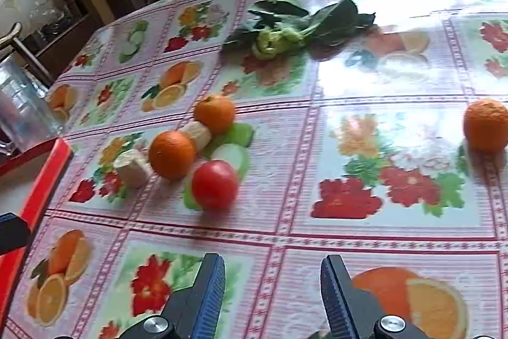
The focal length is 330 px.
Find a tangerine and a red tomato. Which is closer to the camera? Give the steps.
Tangerine: pixel (487, 121), depth ~ 15.7 cm
Red tomato: pixel (214, 185), depth ~ 19.6 cm
Comparison: 15.7 < 19.6
Closer: tangerine
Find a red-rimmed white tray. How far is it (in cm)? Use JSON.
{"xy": [21, 185], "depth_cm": 34.8}
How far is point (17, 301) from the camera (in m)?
0.215
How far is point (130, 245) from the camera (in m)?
0.217
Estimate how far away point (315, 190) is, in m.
0.198
